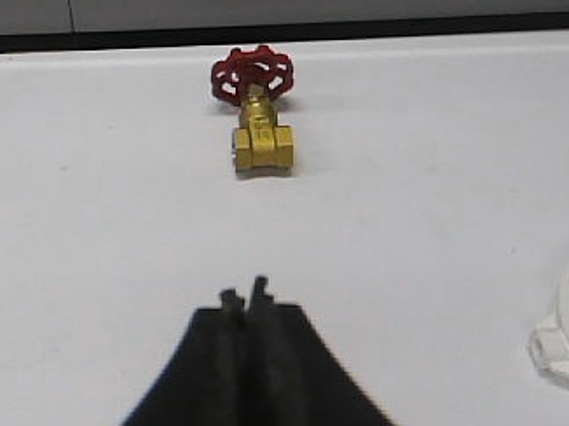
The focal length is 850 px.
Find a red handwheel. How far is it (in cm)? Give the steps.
Position in the image: (266, 68)
Edges: (212, 80), (291, 70)
Size in pixels = √((291 − 212)² + (80 − 70)²) = 80 px
True size ≈ 4.9 cm
Depth = focal length × true size / size in pixels = 850 × 4.9 / 80 = 52.1 cm
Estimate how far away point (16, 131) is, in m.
0.522
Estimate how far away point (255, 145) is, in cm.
48.1
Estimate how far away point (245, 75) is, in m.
0.513
